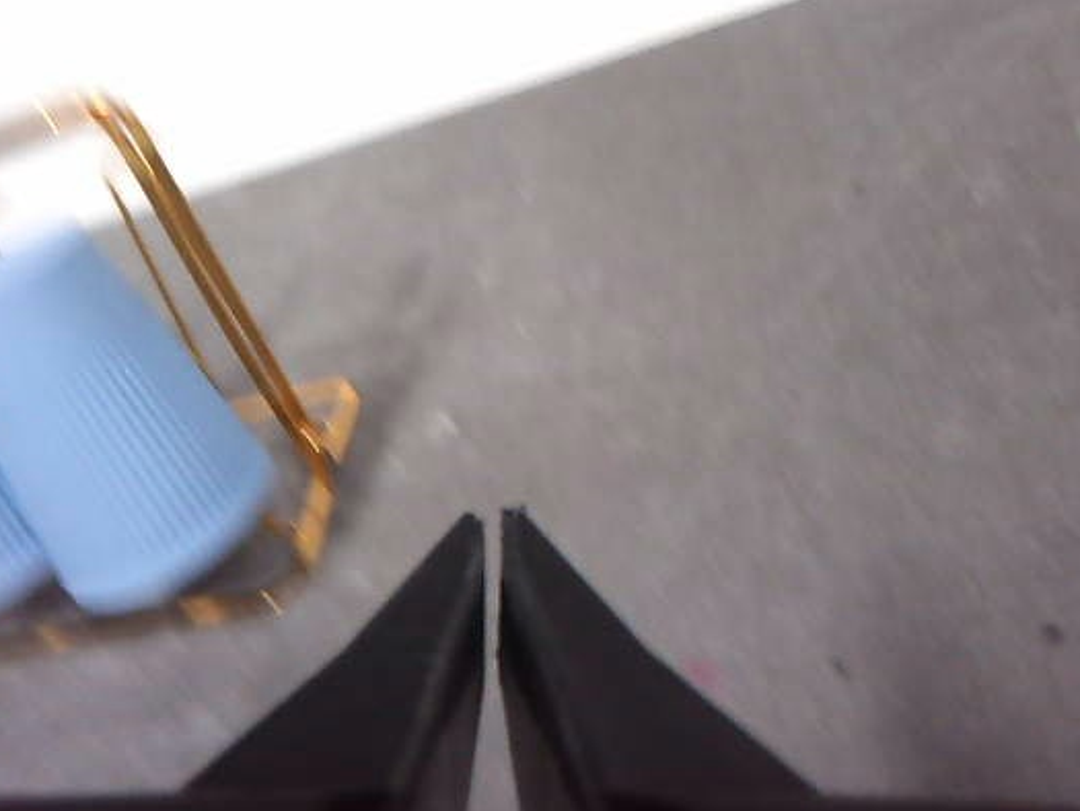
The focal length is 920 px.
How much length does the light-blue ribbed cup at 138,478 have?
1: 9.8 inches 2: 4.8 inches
2

